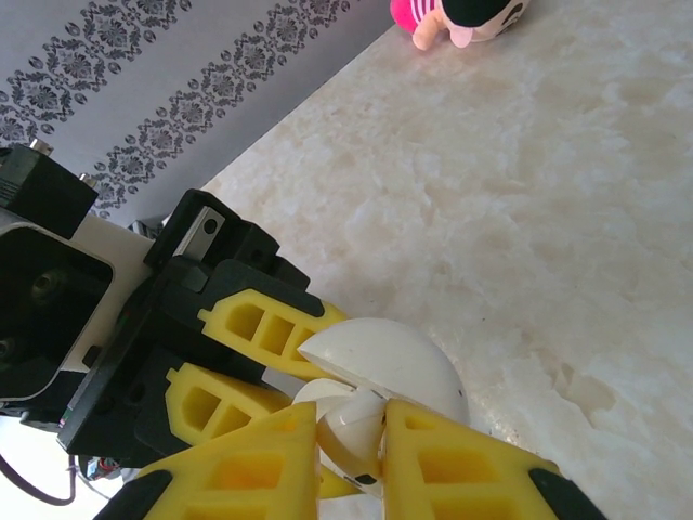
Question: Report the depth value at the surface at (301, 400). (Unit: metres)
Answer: 0.118 metres

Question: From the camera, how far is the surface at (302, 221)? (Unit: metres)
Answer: 0.503 metres

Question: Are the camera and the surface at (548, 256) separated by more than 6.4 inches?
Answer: yes

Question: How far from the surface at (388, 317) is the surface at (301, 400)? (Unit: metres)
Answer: 0.278 metres

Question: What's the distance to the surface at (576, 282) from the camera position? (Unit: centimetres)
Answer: 33.0 centimetres

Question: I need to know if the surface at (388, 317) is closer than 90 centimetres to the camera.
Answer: yes

